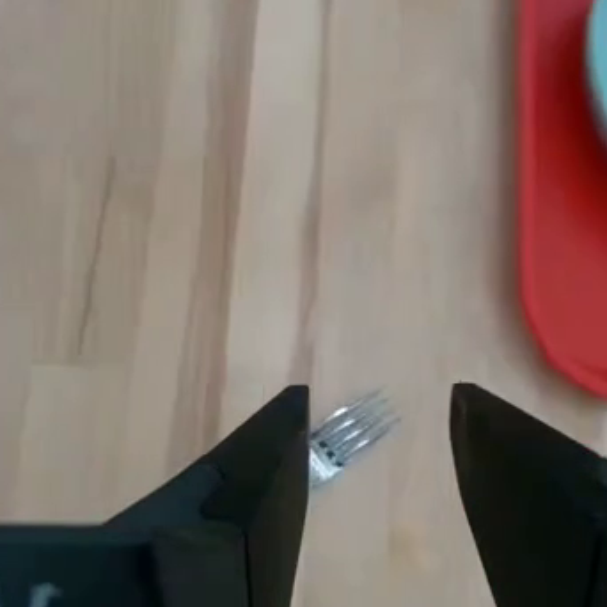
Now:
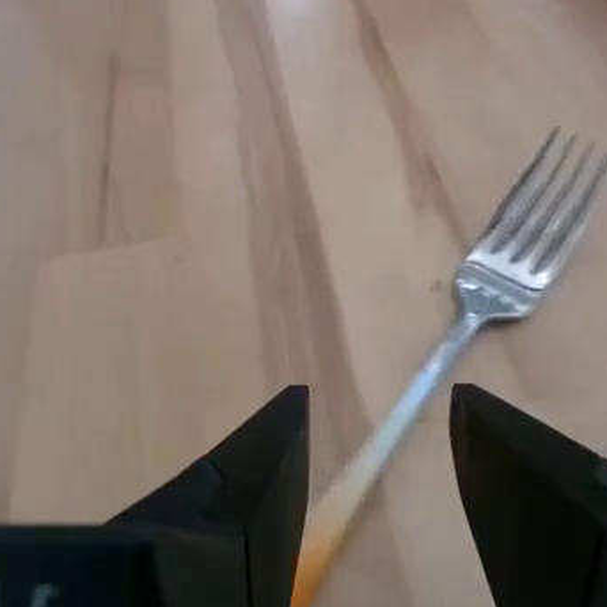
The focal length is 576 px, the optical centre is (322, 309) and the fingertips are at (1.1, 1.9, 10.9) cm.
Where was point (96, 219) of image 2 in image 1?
[77, 333]
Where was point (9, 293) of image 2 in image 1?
[10, 384]
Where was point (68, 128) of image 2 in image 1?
[65, 236]
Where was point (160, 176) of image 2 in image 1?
[127, 309]
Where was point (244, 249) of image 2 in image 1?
[171, 393]
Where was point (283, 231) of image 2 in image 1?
[200, 384]
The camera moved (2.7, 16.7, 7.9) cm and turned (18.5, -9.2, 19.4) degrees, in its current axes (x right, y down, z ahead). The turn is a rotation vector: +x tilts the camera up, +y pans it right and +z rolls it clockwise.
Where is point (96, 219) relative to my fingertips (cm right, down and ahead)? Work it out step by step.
Match in image 1: (77, 333)
Lens distortion: small
Without the rotation = (77, 333) rotated by (-18.5, 9.2, -19.4) degrees = (217, 589)
Shift in y = 589 − 219 = 370 px
Pixels from centre = 589 − 309 = 280 px
Depth = (focal length × move down − pixels from centre × move ahead) / shift = (576 × 16.7 − 280 × 7.9) / 370 = (9619.2 − 2212) / 370 = 7407.2 / 370 = 20.0 cm
Right of the camera = (x − centre x) × depth / focal length = (96 − 322) × 20.0 / 576 = -7.8 cm
Down from the camera = (y − centre y) × depth / focal length = (219 − 309) × 20.0 / 576 = -3.1 cm
Offset = (right, down, depth) − fingertips = (-7.8, -3.1, 20.0) − (1.1, 1.9, 10.9) = (-8.9, -5.0, 9.1) cm
Between the fingers? no
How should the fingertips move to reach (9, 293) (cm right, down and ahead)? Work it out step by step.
Match in image 1: (10, 384)
Lens distortion: small
Without the rotation = (10, 384) rotated by (-18.5, 9.2, -19.4) degrees = (165, 667)
Shift in y = 667 − 293 = 374 px
Pixels from centre = 667 − 309 = 358 px
Depth = (focal length × move down − pixels from centre × move ahead) / shift = (576 × 16.7 − 358 × 7.9) / 374 = (9619.2 − 2828.2) / 374 = 6791 / 374 = 18.2 cm
Right of the camera = (x − centre x) × depth / focal length = (9 − 322) × 18.2 / 576 = -9.9 cm
Down from the camera = (y − centre y) × depth / focal length = (293 − 309) × 18.2 / 576 = -0.5 cm
Offset = (right, down, depth) − fingertips = (-9.9, -0.5, 18.2) − (1.1, 1.9, 10.9) = (-11.0, -2.4, 7.3) cm
Between the fingers? no
